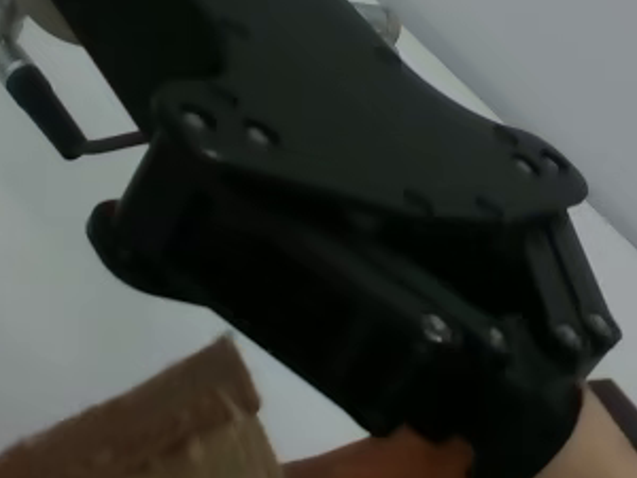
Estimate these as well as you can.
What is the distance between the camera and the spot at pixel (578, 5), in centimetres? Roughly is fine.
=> 68 cm
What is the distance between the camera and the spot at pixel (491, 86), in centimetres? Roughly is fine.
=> 72 cm
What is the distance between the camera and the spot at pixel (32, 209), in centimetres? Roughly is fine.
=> 46 cm
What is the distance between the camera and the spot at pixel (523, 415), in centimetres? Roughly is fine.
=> 17 cm
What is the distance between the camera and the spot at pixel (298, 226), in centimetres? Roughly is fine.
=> 17 cm
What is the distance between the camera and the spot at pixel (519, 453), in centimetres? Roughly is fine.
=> 17 cm
